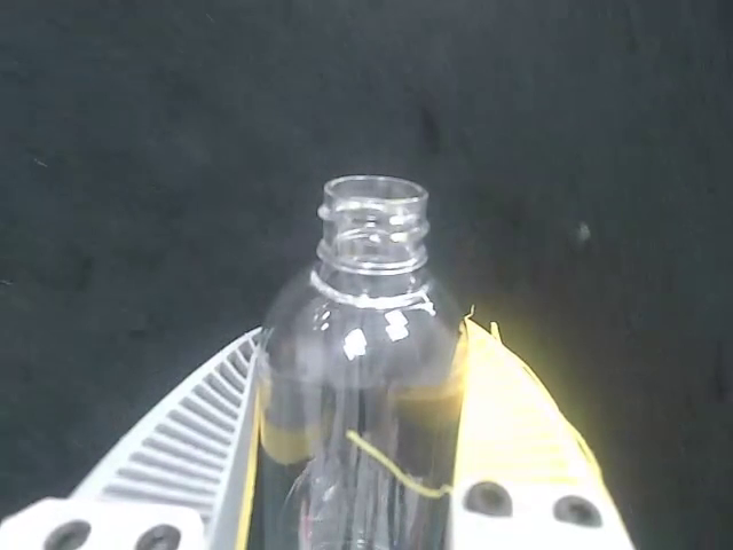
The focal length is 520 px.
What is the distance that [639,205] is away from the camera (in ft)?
0.83

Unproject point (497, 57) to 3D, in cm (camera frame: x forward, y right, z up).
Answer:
(25.6, 7.1, 10.3)

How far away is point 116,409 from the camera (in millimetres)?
170

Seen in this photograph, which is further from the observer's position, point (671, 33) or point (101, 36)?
point (671, 33)

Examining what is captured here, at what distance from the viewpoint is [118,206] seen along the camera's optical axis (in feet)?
0.62

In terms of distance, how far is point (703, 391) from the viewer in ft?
0.77

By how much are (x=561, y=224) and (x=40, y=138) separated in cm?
21.4

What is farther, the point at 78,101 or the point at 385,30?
the point at 385,30

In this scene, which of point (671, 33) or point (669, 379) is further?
point (671, 33)

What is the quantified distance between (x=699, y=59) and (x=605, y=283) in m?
0.17

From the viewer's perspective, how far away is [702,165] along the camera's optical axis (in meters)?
0.27

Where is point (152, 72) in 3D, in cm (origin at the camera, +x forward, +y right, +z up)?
(20.4, -7.8, 7.7)

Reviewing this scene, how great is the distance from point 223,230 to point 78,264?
0.05 metres

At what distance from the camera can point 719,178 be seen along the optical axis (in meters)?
0.28

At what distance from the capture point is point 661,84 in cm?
28.3

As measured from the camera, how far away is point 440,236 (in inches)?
8.67

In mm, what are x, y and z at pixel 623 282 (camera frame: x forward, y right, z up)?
(239, 124, -6)

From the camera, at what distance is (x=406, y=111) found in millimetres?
233

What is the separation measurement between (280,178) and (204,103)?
4.2 centimetres

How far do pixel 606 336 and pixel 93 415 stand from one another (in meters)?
0.20

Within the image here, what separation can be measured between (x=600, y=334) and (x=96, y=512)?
0.693 feet
